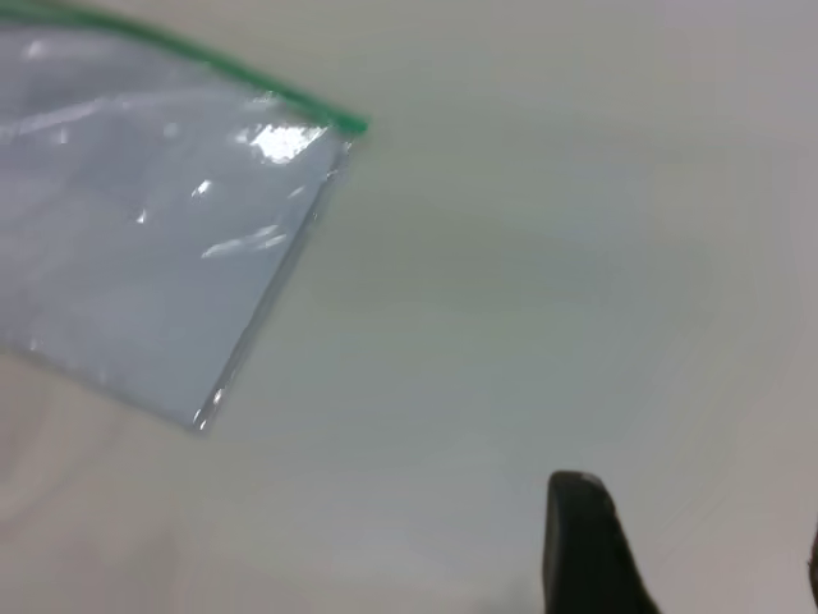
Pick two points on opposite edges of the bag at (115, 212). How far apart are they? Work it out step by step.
True size ≈ 23.1 cm
Edge pixels: (47, 363), (193, 43)
Apparent size = √((193 − 47)² + (363 − 43)²) = 352 px
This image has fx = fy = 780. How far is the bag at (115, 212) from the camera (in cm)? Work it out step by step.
Distance from the camera = focal length × true size / apparent size = 780 × 23.1 / 352 = 51.2 cm
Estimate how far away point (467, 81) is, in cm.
51.0
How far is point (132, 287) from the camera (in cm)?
46.2
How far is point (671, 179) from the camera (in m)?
0.478
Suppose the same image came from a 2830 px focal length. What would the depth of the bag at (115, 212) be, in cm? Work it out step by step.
Distance from the camera = focal length × true size / apparent size = 2830 × 23.1 / 352 = 185.7 cm
